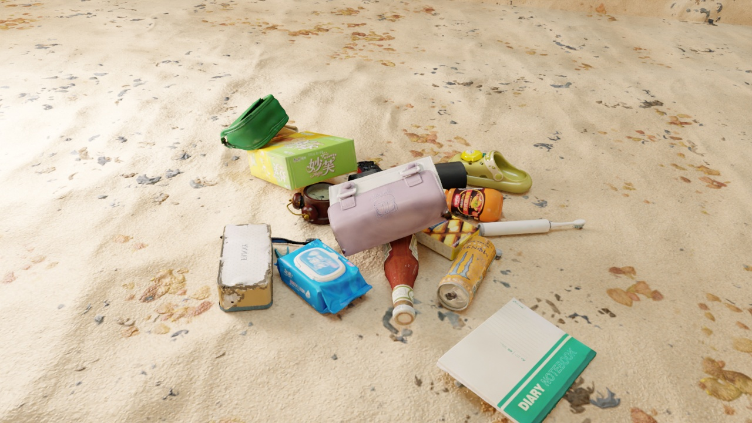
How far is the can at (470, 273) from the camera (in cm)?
90.5
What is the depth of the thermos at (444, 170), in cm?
111.4
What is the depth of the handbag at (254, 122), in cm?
114.5
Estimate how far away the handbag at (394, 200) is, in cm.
93.7
